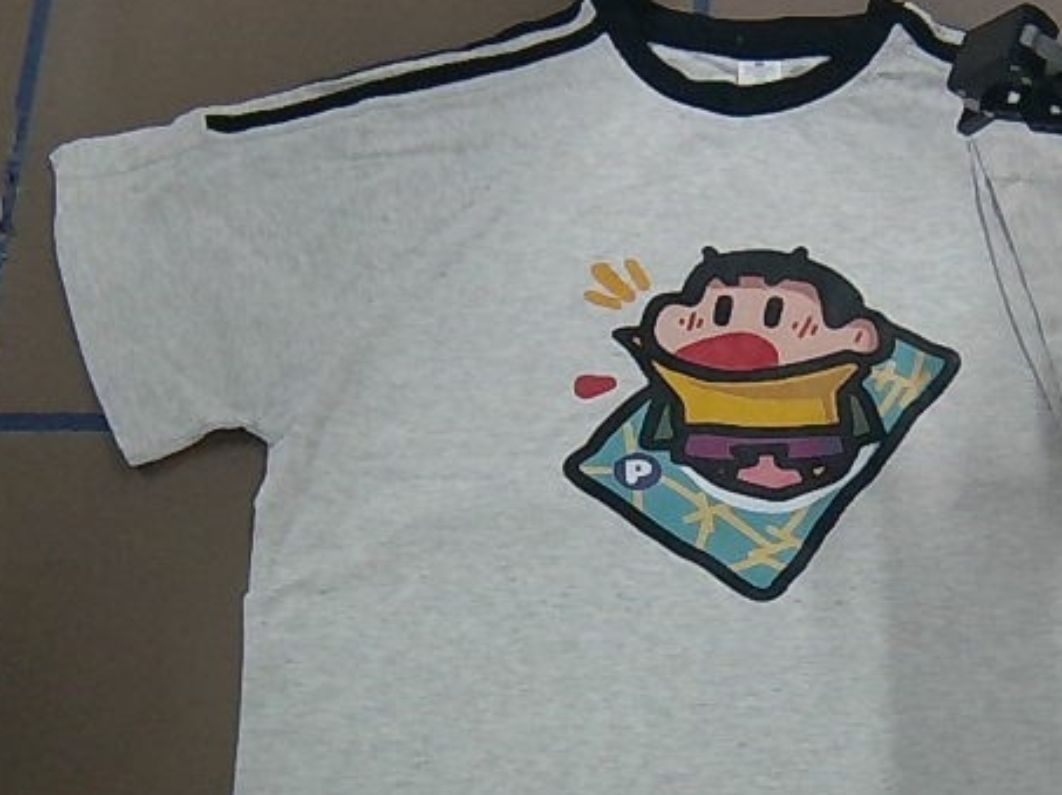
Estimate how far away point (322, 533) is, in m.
0.868
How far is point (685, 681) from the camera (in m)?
0.845
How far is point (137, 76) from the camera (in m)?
0.974
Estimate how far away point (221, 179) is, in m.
0.942
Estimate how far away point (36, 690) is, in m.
0.841
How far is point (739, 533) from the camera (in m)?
0.871
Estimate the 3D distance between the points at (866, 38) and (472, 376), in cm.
31.8
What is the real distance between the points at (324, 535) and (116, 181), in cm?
26.0
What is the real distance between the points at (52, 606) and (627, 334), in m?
0.337
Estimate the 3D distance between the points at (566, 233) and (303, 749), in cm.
32.9
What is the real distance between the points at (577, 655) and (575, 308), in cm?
20.7
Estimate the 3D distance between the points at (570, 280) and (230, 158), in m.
0.212
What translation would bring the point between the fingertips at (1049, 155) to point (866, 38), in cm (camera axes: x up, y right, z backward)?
11.4, -8.0, -15.6
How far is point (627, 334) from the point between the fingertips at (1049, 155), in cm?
24.6
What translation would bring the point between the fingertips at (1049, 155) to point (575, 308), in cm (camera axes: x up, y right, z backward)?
-5.8, -24.8, -9.7
